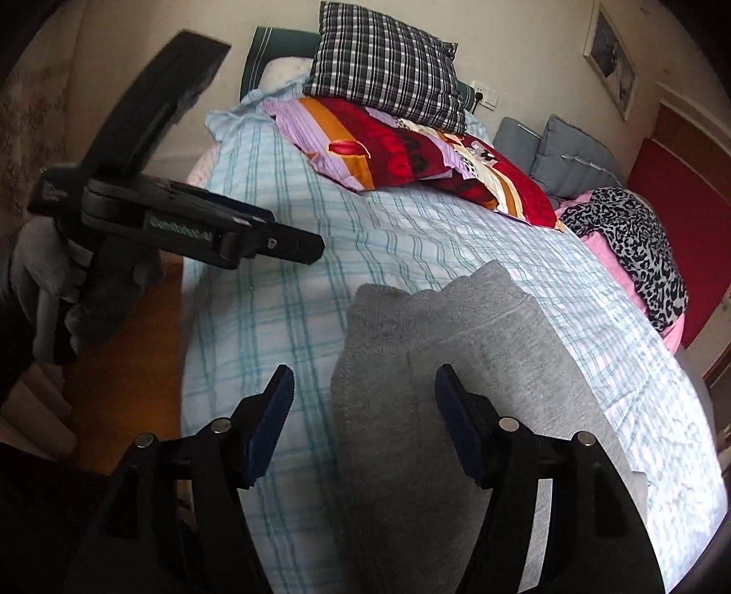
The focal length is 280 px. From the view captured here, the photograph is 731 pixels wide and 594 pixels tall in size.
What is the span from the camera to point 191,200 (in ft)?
0.305

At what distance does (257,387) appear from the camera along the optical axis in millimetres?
155

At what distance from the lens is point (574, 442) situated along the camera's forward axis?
2.37 inches

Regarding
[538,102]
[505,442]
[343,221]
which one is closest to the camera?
[505,442]

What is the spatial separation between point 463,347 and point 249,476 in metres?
0.129

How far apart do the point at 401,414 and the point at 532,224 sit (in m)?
0.616

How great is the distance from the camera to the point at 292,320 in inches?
7.34

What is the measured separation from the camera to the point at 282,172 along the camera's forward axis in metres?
0.300

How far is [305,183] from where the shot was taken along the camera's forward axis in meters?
0.289

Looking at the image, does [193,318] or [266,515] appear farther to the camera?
[193,318]

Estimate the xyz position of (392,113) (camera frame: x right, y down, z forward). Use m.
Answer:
(0.075, -0.461, 0.585)

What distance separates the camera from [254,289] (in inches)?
7.81

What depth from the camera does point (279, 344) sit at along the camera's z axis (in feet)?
0.573

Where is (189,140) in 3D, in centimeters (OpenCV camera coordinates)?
(-54.1, -49.7, 65.5)

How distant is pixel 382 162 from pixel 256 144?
0.193m

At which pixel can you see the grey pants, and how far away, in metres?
[411, 396], 0.125 metres

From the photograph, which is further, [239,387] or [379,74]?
[379,74]

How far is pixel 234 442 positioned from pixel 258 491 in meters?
0.079
